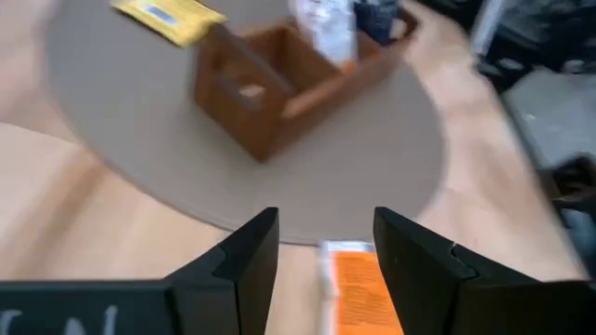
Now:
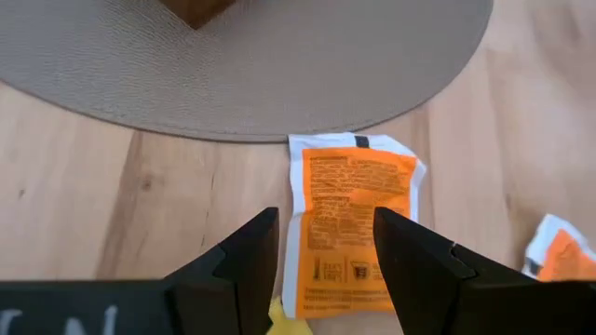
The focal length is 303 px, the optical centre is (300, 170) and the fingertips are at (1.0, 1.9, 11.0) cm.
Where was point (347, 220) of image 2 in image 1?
[367, 304]
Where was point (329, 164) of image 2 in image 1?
[351, 263]
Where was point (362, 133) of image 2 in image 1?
[371, 242]
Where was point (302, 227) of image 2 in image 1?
[334, 308]
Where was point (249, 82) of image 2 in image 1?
[293, 201]
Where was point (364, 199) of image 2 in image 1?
[378, 290]
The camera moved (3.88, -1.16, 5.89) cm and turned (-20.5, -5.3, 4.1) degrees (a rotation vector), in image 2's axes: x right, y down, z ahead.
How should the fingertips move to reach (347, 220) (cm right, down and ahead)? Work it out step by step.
In image 1: (367, 304)
Lens distortion: small
Without the rotation = (367, 304) rotated by (20.5, 5.3, -4.1) degrees = (396, 184)
Shift in x = 396 - 347 = 49 px
Pixels from centre = 396 - 300 = 96 px
Depth = (focal length * move right - pixels from centre * move ahead) / shift = (303 * 3.88 - 96 * 5.89) / 49 = (1175.64 - 565.44) / 49 = 610.2 / 49 = 12.5 cm
Right of the camera = (x - centre x) * depth / focal length = (347 - 300) * 12.5 / 303 = 1.9 cm
Down from the camera = (y - centre y) * depth / focal length = (220 - 170) * 12.5 / 303 = 2.1 cm
From the fingertips = (right, down, depth) - fingertips = (1.9, 2.1, 12.5) - (1.0, 1.9, 11.0) = (0.9, 0.2, 1.5) cm
Between the fingers? maybe
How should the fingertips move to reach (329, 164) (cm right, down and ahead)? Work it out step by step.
In image 1: (351, 263)
Lens distortion: small
Without the rotation = (351, 263) rotated by (20.5, 5.3, -4.1) degrees = (380, 148)
Shift in x = 380 - 329 = 51 px
Pixels from centre = 380 - 300 = 80 px
Depth = (focal length * move right - pixels from centre * move ahead) / shift = (303 * 3.88 - 80 * 5.89) / 51 = (1175.64 - 471.2) / 51 = 704.44 / 51 = 13.8 cm
Right of the camera = (x - centre x) * depth / focal length = (329 - 300) * 13.8 / 303 = 1.3 cm
Down from the camera = (y - centre y) * depth / focal length = (164 - 170) * 13.8 / 303 = -0.3 cm
From the fingertips = (right, down, depth) - fingertips = (1.3, -0.3, 13.8) - (1.0, 1.9, 11.0) = (0.3, -2.2, 2.8) cm
Between the fingers? no
